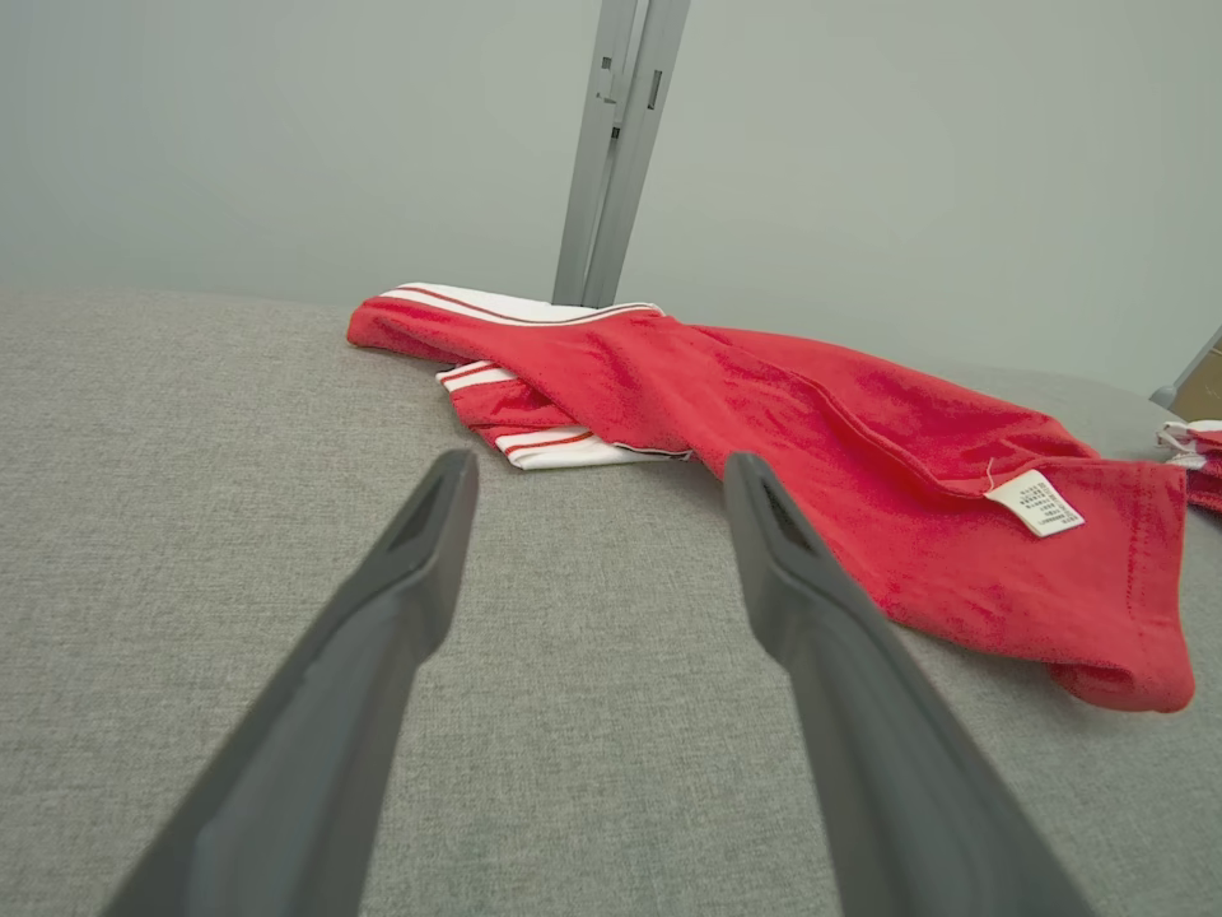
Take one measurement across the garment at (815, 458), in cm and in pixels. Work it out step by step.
True span: about 38.6 cm
Endpoints: (391, 290), (1177, 602)
Span in pixels = sqrt((1177 - 391)^2 + (602 - 290)^2) = 846 px
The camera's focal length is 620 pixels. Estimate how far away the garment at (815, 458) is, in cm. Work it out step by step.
Distance from the camera = focal length * true span / span in pixels = 620 * 38.6 / 846 = 28.3 cm
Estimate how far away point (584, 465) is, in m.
0.296
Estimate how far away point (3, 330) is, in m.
0.308
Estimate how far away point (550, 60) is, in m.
0.580
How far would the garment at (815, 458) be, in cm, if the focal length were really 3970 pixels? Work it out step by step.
Distance from the camera = focal length * true span / span in pixels = 3970 * 38.6 / 846 = 181.1 cm
